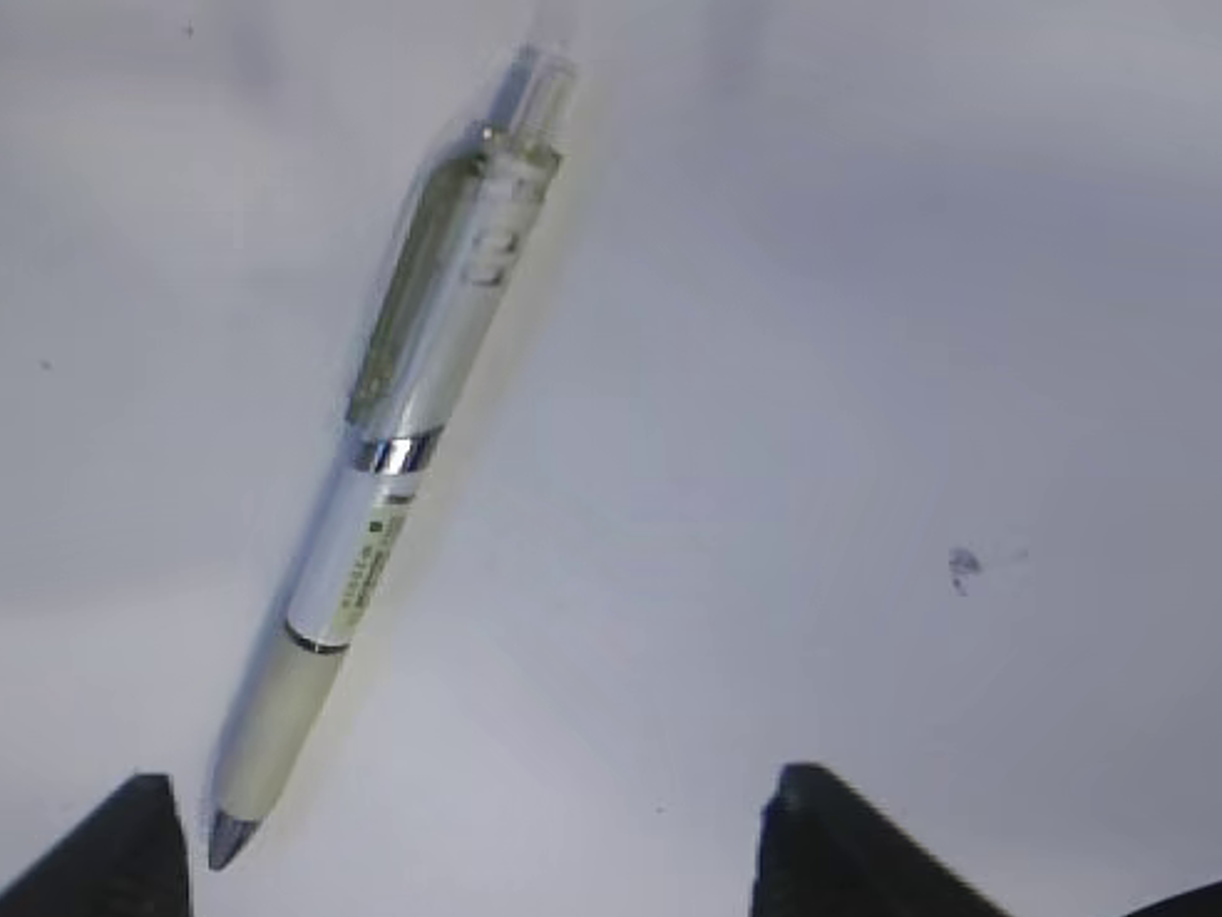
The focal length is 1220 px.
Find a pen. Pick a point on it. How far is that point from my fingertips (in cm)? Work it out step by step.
Where the fingertips would meet: pixel (464, 804), depth ≈ 12.1 cm
Pen: pixel (475, 200), depth ≈ 16.6 cm
Ahead = object depth - fingertip depth = 16.6 - 12.1 = 4.5 cm
Right of the fingertips ≈ 0.1 cm
Down from the fingertips ≈ -7.3 cm
Total distance = √(ahead² + right² + down²) = √(4.5² + 0.1² + (-7.3)²) = 8.6 cm
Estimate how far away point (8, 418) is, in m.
0.19
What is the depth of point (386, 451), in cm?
18.1
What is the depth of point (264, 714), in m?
0.20
